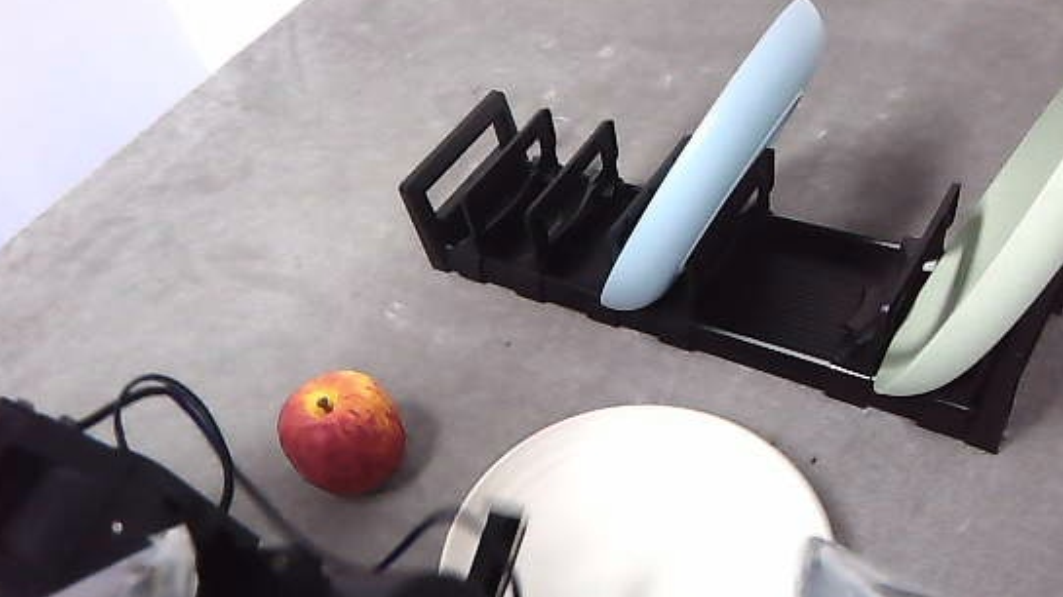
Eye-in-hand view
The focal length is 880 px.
the apple grip opening (cm) = 7
straight-line distance the apple at (340, 428) to the pale plate at (669, 521) (cm) = 19
estimated depth of the pale plate at (669, 521) (cm) = 49
